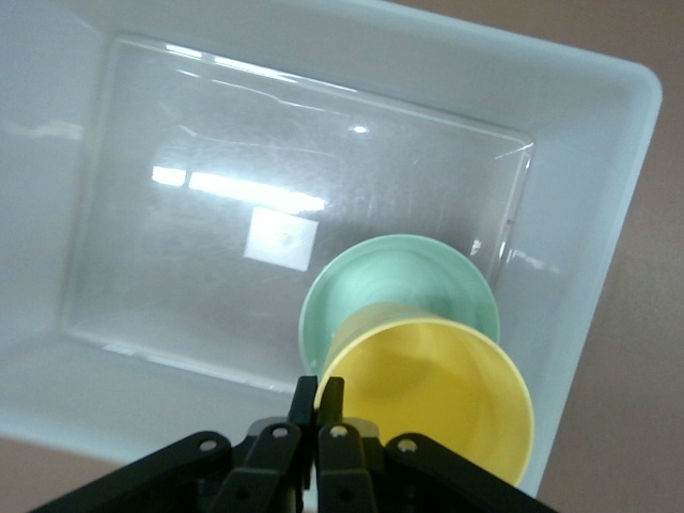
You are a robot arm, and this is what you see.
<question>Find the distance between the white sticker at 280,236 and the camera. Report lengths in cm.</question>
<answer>29.1</answer>
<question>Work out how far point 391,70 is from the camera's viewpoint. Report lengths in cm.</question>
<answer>23.2</answer>
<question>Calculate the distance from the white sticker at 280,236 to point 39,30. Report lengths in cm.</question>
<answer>17.6</answer>
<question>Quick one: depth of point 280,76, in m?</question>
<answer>0.280</answer>
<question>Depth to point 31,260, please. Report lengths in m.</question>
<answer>0.258</answer>
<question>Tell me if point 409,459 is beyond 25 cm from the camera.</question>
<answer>no</answer>
